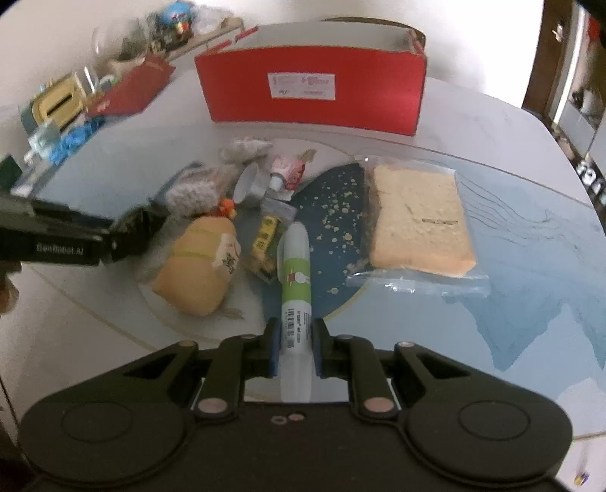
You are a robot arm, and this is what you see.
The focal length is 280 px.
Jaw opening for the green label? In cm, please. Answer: 1.5
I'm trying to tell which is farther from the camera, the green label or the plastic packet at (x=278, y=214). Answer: plastic packet
